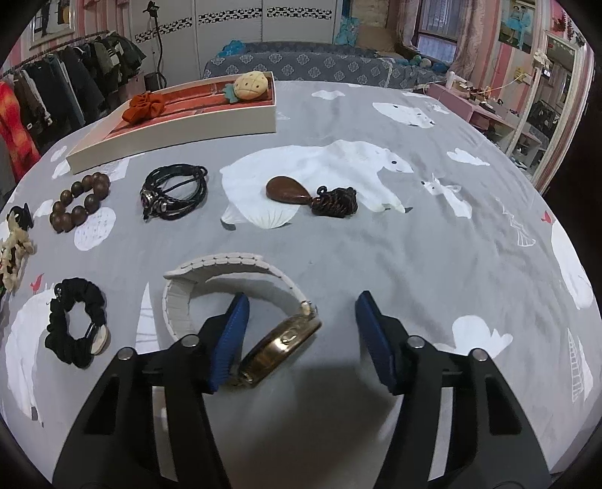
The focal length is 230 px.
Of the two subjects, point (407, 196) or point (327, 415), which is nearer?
point (327, 415)

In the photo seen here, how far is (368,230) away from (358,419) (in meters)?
0.119

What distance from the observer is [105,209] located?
0.556 feet

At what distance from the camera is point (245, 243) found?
14.8 cm

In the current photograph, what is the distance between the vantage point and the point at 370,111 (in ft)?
1.001

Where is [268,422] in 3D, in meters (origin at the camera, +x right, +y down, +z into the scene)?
(-0.015, 0.084, 0.082)

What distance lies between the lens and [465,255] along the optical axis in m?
0.143

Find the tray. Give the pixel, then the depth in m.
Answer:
(173, 132), 0.224 m

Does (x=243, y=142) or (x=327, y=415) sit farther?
(x=243, y=142)

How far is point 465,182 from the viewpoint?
20.3 centimetres

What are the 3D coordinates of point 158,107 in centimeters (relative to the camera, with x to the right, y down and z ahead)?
(-25.7, -23.7, 31.0)

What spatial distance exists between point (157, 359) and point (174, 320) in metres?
0.040

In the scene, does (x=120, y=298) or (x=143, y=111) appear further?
(x=143, y=111)

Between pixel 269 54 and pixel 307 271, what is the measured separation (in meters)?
1.552

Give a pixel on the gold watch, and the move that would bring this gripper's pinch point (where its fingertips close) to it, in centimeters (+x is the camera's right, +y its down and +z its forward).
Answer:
(278, 346), offset (-1.0, 0.8, -3.9)

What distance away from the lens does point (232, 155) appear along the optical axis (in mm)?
219

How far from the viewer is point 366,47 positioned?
2.421 metres

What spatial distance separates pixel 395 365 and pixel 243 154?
0.220 m

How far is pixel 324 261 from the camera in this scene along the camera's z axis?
140mm
